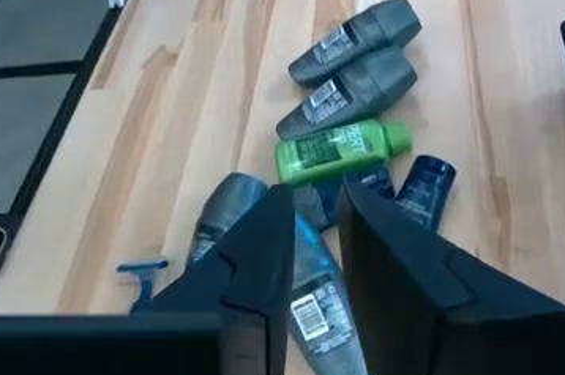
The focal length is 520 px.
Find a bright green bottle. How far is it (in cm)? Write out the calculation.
Location: (362, 144)
Endpoints: (277, 166), (409, 133)
Size in the image = sqrt((409 - 277)**2 + (166 - 133)**2) = 136 px
Real size ~ 9.6 cm
Depth = focal length * real size / size in the image = 520 * 9.6 / 136 = 36.7 cm
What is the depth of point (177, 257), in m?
0.377
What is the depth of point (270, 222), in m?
0.084
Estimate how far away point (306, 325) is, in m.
0.294
